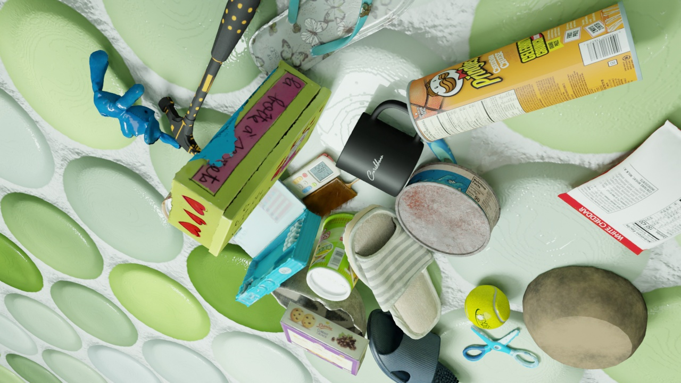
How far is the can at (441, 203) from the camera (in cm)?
64.7
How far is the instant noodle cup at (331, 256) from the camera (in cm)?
75.1
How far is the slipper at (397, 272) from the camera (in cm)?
73.2
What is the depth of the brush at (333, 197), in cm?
72.6
